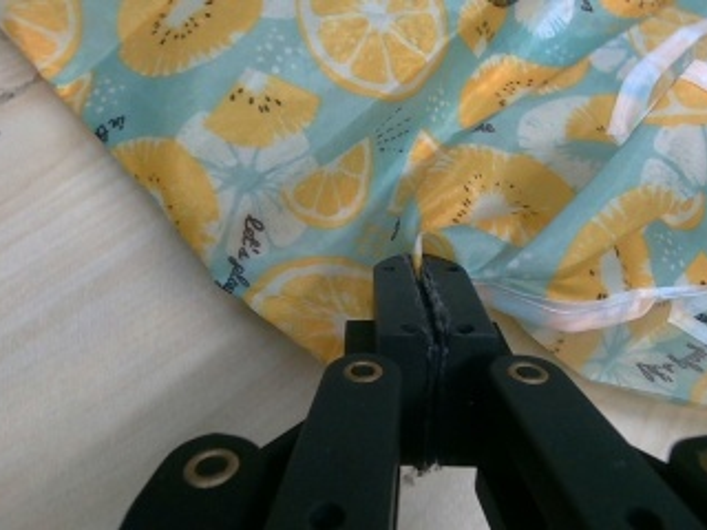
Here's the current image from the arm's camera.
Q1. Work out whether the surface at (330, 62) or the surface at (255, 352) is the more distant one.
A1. surface at (330, 62)

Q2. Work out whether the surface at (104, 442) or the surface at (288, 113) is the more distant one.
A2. surface at (288, 113)

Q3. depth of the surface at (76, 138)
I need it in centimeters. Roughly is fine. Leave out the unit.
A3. 15

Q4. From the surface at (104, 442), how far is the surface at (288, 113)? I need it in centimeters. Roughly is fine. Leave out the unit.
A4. 10

